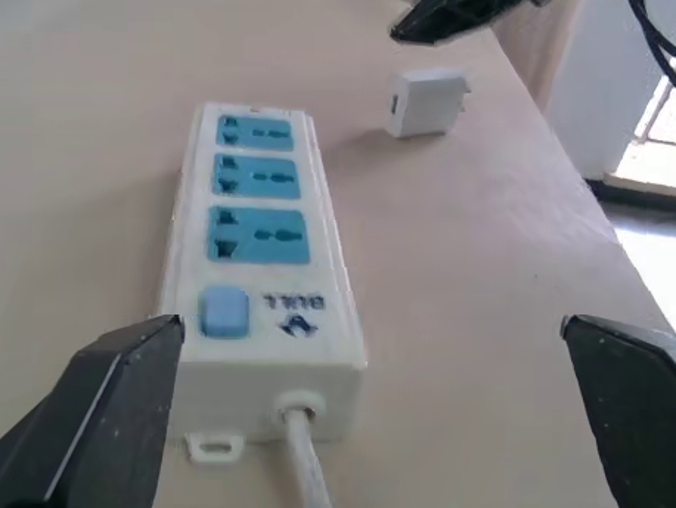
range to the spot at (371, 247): 25.5 cm
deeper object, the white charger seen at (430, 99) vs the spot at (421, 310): the white charger seen at (430, 99)
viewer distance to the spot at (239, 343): 14.8 cm
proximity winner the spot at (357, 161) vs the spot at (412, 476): the spot at (412, 476)
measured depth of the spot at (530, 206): 30.5 cm
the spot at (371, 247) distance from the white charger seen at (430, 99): 12.6 cm
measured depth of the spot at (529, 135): 38.6 cm
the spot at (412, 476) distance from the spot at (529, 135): 28.3 cm
